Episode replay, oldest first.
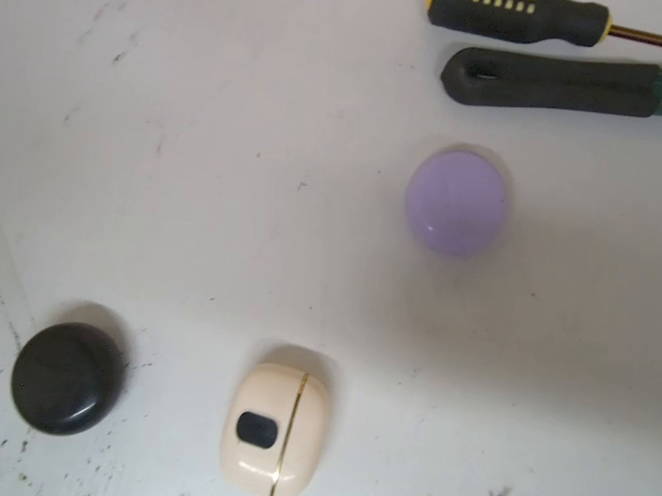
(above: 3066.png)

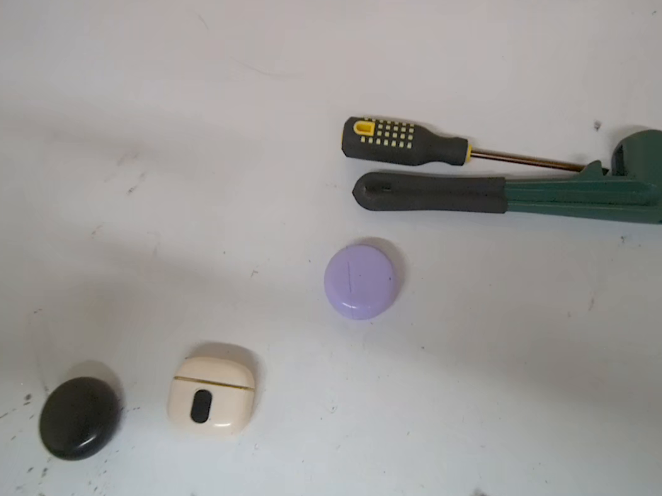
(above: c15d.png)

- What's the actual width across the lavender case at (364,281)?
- 49 millimeters
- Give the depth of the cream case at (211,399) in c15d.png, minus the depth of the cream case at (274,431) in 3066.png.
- 74 millimeters
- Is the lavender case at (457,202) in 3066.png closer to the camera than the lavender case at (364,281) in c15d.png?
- Yes
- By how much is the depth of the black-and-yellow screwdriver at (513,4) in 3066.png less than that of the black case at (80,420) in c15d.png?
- 59 millimeters
